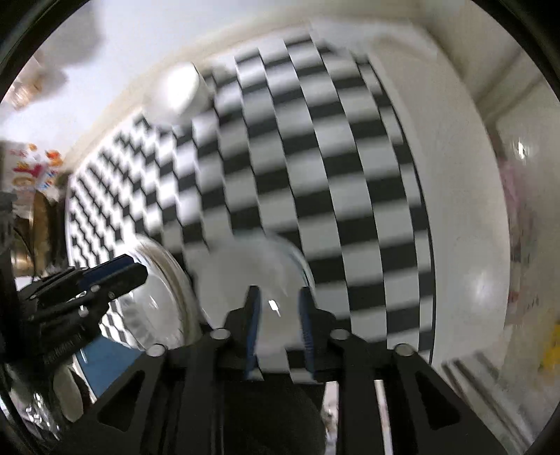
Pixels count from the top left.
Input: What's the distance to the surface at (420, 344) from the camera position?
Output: 20.9 cm.
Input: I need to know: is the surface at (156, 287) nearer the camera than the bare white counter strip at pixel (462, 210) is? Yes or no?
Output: No.
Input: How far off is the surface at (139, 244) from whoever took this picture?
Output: 29.4 cm.
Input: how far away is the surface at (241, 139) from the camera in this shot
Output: 25.7 cm.
